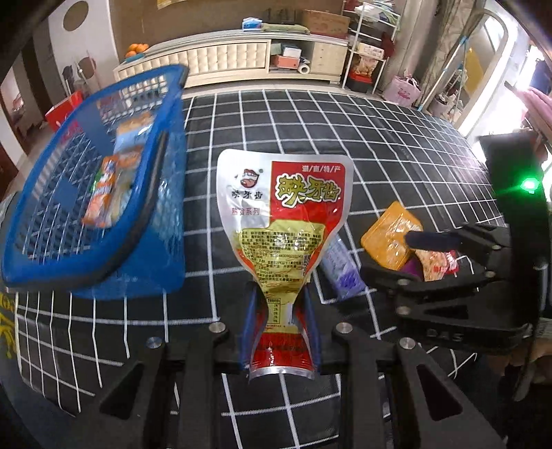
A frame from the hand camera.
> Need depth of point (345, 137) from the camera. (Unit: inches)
12.7
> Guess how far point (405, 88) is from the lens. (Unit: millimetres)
1188
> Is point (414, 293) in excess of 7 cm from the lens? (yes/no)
yes
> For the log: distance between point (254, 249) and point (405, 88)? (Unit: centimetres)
190.2
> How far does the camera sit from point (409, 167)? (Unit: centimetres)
30.7
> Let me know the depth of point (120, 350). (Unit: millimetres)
144
